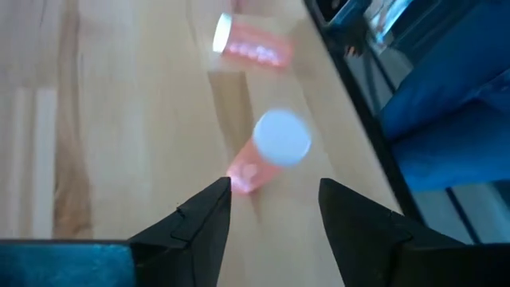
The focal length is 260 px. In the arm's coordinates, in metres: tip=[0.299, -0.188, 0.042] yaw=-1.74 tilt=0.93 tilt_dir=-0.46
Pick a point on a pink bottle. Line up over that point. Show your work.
Pink bottle: at (276, 147)
Spot straight below the gripper: (234, 225)
Offset right in the picture ≈ -0.001 m
Offset up in the picture ≈ 0.020 m
Picture right, in the arm's axes = (cos(yaw), sin(yaw)) = (cos(-1.74), sin(-1.74)) = (-0.168, -0.986)
Picture up, in the arm's axes = (-sin(yaw), cos(yaw)) = (0.986, -0.168)
Move = offset right * picture right + offset up * picture up = -0.001 * (-0.168, -0.986) + 0.020 * (0.986, -0.168) = (0.020, -0.002) m
Target = tip + move = (0.299, -0.188) + (0.020, -0.002) = (0.319, -0.190) m
Distance to move = sqrt(0.020^2 + (-0.002)^2) = 0.02010 m
Lined up before the move (within 0.02 m)? 0.02010 >= 0.02, so no
